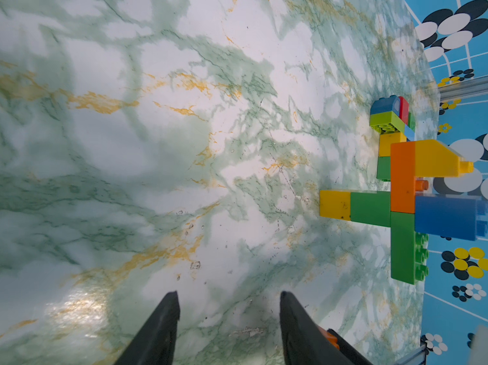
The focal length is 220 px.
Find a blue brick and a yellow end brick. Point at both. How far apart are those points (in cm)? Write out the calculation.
Blue brick: pixel (446, 214), depth ≈ 18.7 cm
Yellow end brick: pixel (440, 162), depth ≈ 19.3 cm
Gap across the image ≈ 4.3 cm
Depth gap = 19.3 - 18.7 = 0.6 cm
Total distance = √(gap across the image² + depth gap²) = √(4.3² + 0.6²) = 4.3 cm
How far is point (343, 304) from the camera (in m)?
0.324
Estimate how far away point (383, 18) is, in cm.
39.9
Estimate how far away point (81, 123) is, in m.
0.129
